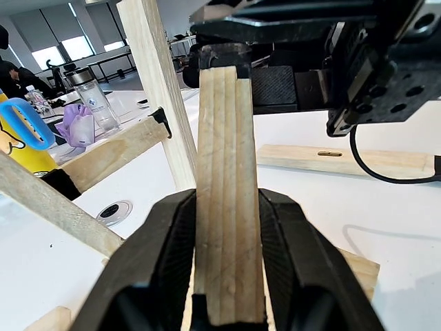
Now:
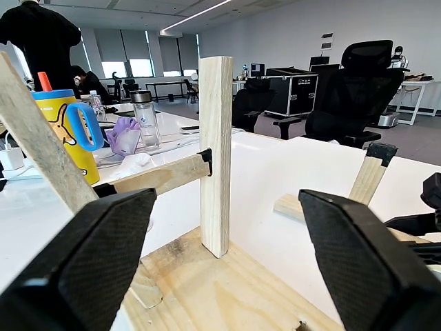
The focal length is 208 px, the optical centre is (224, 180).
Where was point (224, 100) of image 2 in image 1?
[158, 46]
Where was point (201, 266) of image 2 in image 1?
hidden
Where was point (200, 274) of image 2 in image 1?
hidden
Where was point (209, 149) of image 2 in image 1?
[161, 109]
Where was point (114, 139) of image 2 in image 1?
[68, 132]
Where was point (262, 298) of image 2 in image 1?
hidden
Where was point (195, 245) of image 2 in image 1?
hidden
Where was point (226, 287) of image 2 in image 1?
hidden
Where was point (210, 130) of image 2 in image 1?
[154, 86]
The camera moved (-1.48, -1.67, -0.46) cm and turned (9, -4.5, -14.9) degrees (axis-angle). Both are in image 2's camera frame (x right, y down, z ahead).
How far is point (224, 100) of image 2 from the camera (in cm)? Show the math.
Same point in image 1: (158, 46)
Lens distortion: small
Corrected for the turn = (158, 46) rotated by (-9, 4.5, 14.9) degrees = (209, 81)
Disparity in y = 81 - 100 = -19 px
Pixels from centre = 81 - 180 = -99 px
Depth = (focal length · move down - pixels from centre · move ahead) / disparity = (208 · (-1.67) - (-99) · (-0.46)) / (-19) = (-347.36 - 45.54) / (-19) = -392.9 / (-19) = 20.7 cm
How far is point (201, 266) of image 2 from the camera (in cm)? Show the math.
Same point in image 1: hidden, so can't triangulate
Depth ≈ 23.7 cm
